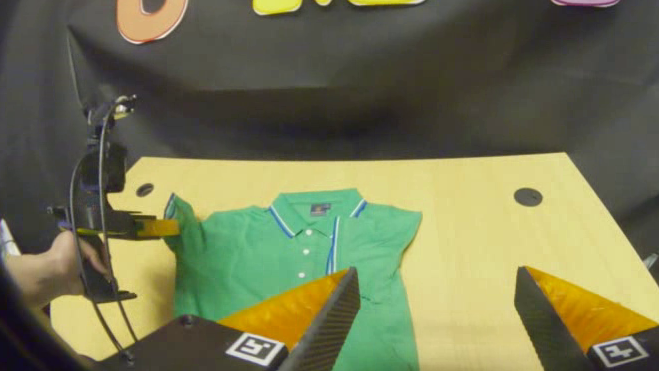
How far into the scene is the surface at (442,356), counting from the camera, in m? 0.311 m
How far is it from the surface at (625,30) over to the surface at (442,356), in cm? 67.0 cm
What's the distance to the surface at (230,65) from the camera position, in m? 0.650 m
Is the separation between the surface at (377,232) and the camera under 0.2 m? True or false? false
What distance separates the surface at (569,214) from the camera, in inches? 17.1 in
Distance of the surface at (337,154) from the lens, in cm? 74.6 cm
